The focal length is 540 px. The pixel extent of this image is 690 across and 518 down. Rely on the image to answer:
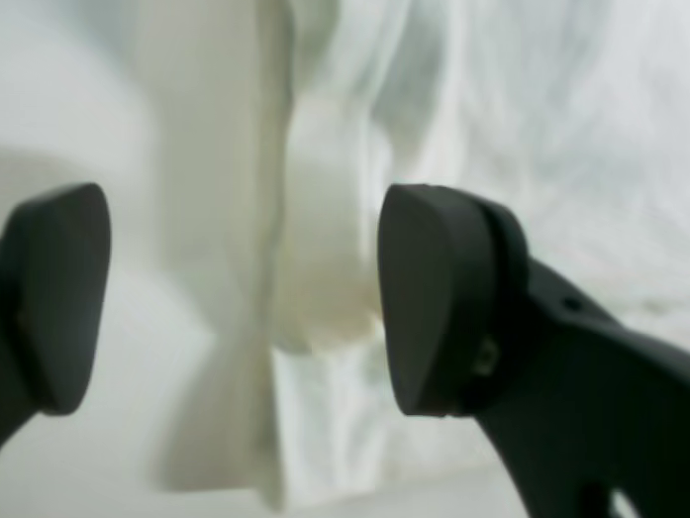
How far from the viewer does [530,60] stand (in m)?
0.198

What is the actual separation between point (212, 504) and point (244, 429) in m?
0.022

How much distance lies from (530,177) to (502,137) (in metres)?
0.019

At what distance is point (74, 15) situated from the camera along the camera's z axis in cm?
12.4

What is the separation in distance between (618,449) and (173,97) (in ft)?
0.398

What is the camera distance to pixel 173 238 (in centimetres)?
13.8

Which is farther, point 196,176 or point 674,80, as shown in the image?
point 674,80

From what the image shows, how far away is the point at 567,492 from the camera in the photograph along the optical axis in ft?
0.248

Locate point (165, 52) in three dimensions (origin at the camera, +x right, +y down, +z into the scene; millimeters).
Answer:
(-47, -54, 135)

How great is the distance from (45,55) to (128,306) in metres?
0.066

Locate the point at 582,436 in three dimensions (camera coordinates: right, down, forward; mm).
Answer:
(29, 22, 73)

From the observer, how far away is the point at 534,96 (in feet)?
0.654

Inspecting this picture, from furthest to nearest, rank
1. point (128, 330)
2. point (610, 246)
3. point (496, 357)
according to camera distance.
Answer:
1. point (610, 246)
2. point (128, 330)
3. point (496, 357)

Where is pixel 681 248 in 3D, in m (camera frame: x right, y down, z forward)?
(0.133, -0.005, 0.240)

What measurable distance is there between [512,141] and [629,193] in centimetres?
6.0

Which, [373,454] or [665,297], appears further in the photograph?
[665,297]

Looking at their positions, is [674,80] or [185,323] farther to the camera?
[674,80]

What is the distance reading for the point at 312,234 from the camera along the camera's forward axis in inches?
6.04

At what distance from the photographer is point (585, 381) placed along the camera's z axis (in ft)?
0.236

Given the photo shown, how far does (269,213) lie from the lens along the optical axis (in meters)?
0.150

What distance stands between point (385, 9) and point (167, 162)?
81mm

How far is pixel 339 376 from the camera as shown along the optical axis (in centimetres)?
16.1

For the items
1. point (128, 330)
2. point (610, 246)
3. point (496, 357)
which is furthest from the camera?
point (610, 246)
